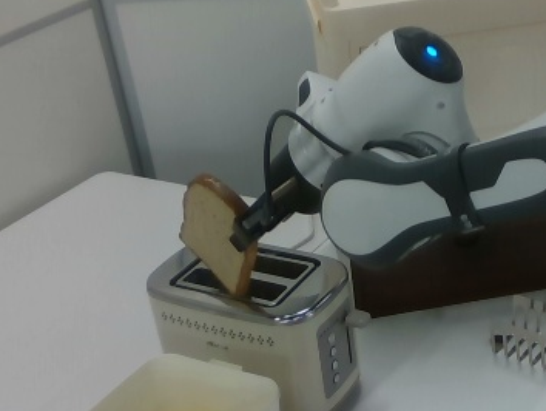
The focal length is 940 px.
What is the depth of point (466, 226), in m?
0.734
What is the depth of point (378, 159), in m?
0.780
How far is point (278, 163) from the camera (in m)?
0.949
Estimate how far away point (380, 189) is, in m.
0.758
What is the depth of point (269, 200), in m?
0.967
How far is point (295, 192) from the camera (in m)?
0.943
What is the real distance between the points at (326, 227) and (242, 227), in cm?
19.7
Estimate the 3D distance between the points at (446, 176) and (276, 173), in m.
0.273
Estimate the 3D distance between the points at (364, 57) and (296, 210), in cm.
19.5
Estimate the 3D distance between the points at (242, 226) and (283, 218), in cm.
4.8
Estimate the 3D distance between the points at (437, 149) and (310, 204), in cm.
18.4
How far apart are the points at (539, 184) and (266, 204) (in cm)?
36.7
